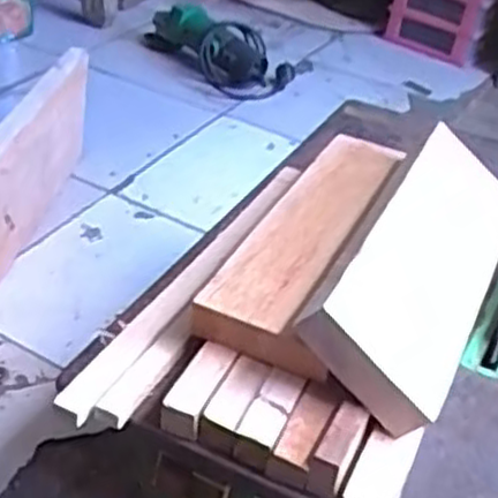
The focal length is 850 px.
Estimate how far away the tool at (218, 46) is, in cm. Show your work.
Opposite edges: (155, 12), (284, 88)
Actual size across the view ~ 25.3 cm
Size in pixels = sqrt((284 - 155)**2 + (88 - 12)**2) = 150 px
Depth = focal length * actual size / size in pixels = 850 * 25.3 / 150 = 143.4 cm
